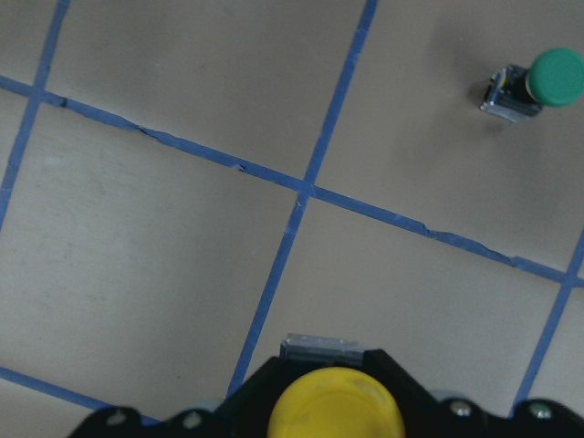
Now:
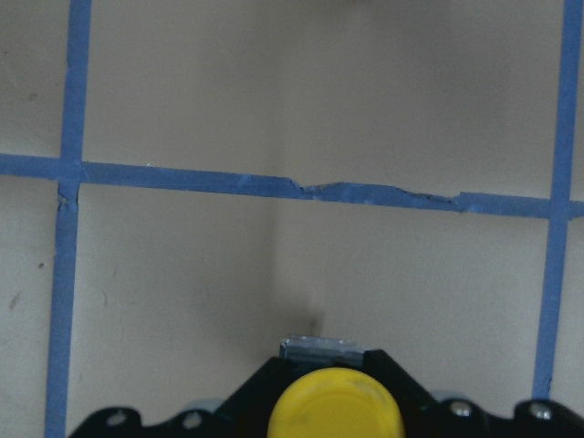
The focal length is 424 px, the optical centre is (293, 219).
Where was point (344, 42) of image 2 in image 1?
[475, 156]
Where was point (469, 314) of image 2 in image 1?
[501, 324]
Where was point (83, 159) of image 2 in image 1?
[315, 184]
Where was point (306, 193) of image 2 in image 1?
[429, 234]
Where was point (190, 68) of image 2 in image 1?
[386, 150]
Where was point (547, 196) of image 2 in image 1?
[564, 271]
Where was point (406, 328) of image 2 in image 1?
[463, 322]
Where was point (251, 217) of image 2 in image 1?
[396, 239]
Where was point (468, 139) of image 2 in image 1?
[528, 227]
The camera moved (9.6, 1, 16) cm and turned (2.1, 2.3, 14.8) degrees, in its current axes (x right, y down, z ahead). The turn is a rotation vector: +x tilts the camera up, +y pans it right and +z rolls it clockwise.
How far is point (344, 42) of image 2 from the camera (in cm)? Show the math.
Same point in image 1: (475, 156)
Lens distortion: small
With the camera's turn undone = (475, 156) rotated by (-2.1, -2.3, -14.8) degrees = (435, 131)
Shift in x = 435 - 344 = 91 px
Pixels from centre = 435 - 293 = 142 px
Depth = (focal length * move right - pixels from centre * move ahead) / shift = (424 * 9.6 - 142 * 16) / 91 = (4070.4 - 2272) / 91 = 1798.4 / 91 = 19.8 cm
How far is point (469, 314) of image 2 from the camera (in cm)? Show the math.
Same point in image 1: (501, 324)
Lens distortion: small
With the camera's turn undone = (501, 324) rotated by (-2.1, -2.3, -14.8) degrees = (503, 284)
Shift in x = 503 - 469 = 34 px
Pixels from centre = 503 - 293 = 210 px
Depth = (focal length * move right - pixels from centre * move ahead) / shift = (424 * 9.6 - 210 * 16) / 34 = (4070.4 - 3360) / 34 = 710.4 / 34 = 20.9 cm
